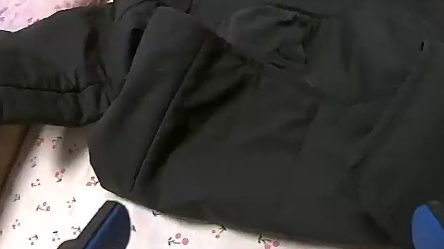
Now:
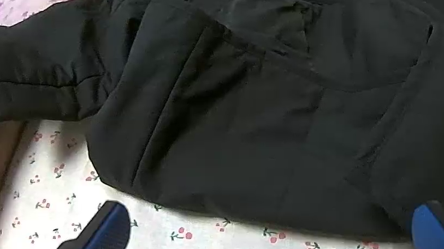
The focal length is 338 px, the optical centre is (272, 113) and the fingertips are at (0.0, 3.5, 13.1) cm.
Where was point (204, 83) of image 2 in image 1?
[204, 94]
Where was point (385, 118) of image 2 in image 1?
[375, 131]
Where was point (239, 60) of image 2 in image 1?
[238, 72]
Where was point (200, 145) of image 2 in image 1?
[198, 154]
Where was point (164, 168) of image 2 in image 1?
[163, 176]
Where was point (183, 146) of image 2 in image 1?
[182, 155]
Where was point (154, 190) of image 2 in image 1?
[153, 196]
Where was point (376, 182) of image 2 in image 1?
[365, 192]
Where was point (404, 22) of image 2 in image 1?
[399, 36]
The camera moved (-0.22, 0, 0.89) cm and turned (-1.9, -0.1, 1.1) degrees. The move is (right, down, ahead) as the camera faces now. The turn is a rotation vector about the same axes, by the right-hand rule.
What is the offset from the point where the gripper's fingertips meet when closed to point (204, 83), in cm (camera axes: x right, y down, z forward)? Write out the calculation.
Same point in image 1: (204, 94)
Lens distortion: small
Without the rotation = (204, 94) rotated by (1.9, 0.1, -1.1) degrees = (204, 84)
Shift in y = 84 − 83 = 1 px, too small to triangulate
Depth by eye ≈ 25.7 cm
Right of the camera = (x − centre x) × depth / focal length = (204 − 272) × 25.7 / 338 = -5.2 cm
Down from the camera = (y − centre y) × depth / focal length = (83 − 113) × 25.7 / 338 = -2.3 cm
Offset = (right, down, depth) − fingertips = (-5.2, -2.3, 25.7) − (0.0, 3.5, 13.1) = (-5.2, -5.8, 12.6) cm
Between the fingers? no
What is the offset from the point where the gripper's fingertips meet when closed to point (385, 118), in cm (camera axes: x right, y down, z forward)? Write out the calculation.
Same point in image 1: (375, 131)
Lens distortion: small
Without the rotation = (375, 131) rotated by (1.9, 0.1, -1.1) degrees = (376, 118)
Shift in x = 376 − 385 = -9 px, too small to triangulate
Depth by eye ≈ 16.6 cm
Right of the camera ≈ 5.8 cm
Down from the camera ≈ 0.2 cm
Offset = (right, down, depth) − fingertips = (5.8, 0.2, 16.6) − (0.0, 3.5, 13.1) = (5.8, -3.3, 3.5) cm
Between the fingers? no
